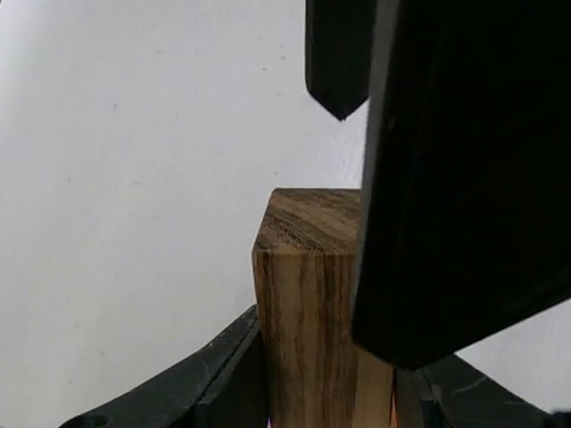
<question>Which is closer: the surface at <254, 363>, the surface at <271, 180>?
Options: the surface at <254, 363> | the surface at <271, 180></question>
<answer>the surface at <254, 363></answer>
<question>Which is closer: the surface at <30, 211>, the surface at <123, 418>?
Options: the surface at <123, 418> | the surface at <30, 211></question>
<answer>the surface at <123, 418></answer>
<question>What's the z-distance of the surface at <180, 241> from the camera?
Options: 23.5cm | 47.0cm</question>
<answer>47.0cm</answer>
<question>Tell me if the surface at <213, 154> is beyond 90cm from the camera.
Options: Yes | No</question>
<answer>No</answer>
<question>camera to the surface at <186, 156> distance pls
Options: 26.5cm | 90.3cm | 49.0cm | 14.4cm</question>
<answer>49.0cm</answer>
